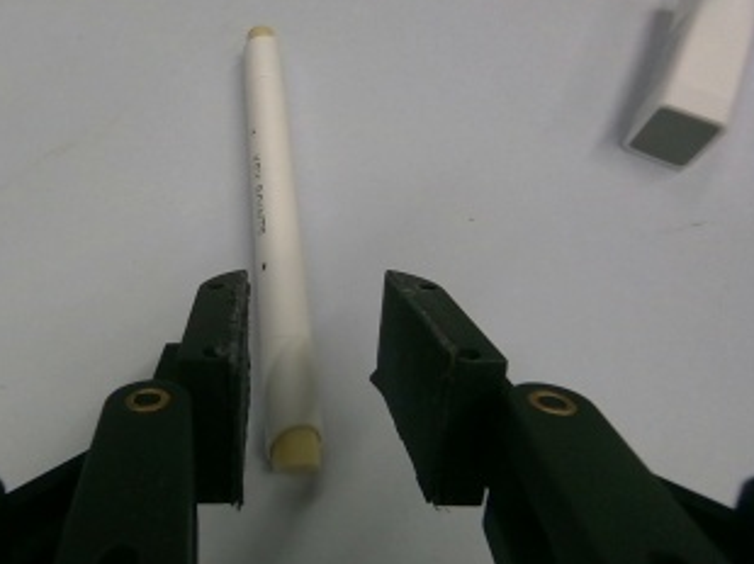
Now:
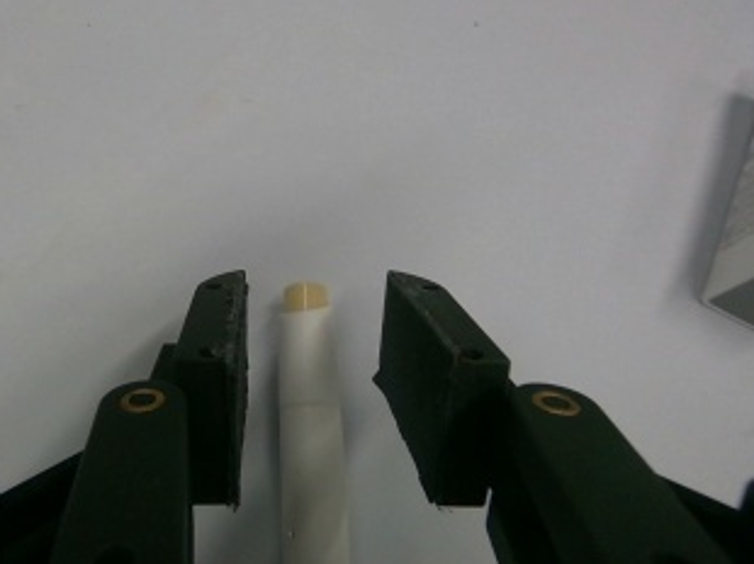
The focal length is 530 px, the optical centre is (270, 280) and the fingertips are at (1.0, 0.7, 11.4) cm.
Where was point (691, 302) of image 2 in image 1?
[616, 148]
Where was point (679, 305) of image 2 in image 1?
[607, 150]
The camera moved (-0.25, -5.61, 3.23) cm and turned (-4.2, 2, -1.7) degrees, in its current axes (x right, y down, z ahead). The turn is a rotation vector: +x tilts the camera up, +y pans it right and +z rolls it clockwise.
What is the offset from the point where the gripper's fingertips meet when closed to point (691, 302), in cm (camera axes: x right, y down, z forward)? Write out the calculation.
In image 1: (616, 148)
Lens distortion: small
Corrected for the turn = (616, 148) rotated by (4.2, -2, 1.7) degrees = (601, 119)
Disparity in y = 119 - 302 = -183 px
Pixels from centre = 119 - 280 = -161 px
Depth = (focal length * move down - pixels from centre * move ahead) / disparity = (530 * (-5.61) - (-161) * 3.23) / (-183) = (-2973.3 - (-520.03)) / (-183) = -2453.27 / (-183) = 13.4 cm
Right of the camera ~ 10.8 cm
Down from the camera ~ 0.6 cm
From the fingertips = (right, down, depth) - fingertips = (10.8, 0.6, 13.4) - (1.0, 0.7, 11.4) = (9.8, -0.1, 2.0) cm
Between the fingers? no
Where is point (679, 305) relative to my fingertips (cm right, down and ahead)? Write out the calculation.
In image 1: (607, 150)
Lens distortion: small
Corrected for the turn = (607, 150) rotated by (4.2, -2, 1.7) degrees = (592, 121)
Disparity in y = 121 - 305 = -184 px
Pixels from centre = 121 - 280 = -159 px
Depth = (focal length * move down - pixels from centre * move ahead) / disparity = (530 * (-5.61) - (-159) * 3.23) / (-184) = (-2973.3 - (-513.57)) / (-184) = -2459.73 / (-184) = 13.4 cm
Right of the camera ~ 10.5 cm
Down from the camera ~ 0.6 cm
From the fingertips = (right, down, depth) - fingertips = (10.5, 0.6, 13.4) - (1.0, 0.7, 11.4) = (9.5, -0.1, 2.0) cm
Between the fingers? no
